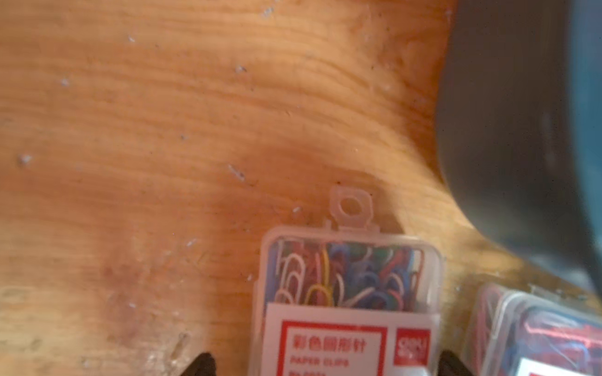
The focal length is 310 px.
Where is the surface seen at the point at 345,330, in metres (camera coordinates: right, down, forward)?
(0.012, 0.036, 0.082)

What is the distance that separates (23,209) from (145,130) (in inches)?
1.62

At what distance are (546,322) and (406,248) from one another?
4.9cm

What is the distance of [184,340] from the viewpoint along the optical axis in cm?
10.4

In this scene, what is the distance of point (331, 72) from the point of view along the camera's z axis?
10.3 cm

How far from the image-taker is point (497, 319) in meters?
0.10

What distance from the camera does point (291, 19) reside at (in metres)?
0.10

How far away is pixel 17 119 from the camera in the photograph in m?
0.10

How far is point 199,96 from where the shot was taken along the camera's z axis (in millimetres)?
101

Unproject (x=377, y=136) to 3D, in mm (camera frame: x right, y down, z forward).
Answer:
(27, -16, 105)

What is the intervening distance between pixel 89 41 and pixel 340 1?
0.255 ft

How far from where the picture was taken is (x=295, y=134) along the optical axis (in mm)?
103

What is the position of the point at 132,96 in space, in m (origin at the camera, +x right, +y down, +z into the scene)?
(-0.051, -0.026, 0.100)

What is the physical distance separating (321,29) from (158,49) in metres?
0.05

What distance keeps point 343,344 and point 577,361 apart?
74mm

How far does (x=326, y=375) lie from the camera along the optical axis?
0.08 m

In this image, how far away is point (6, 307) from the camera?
10.1 cm

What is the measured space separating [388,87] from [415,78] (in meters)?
0.01
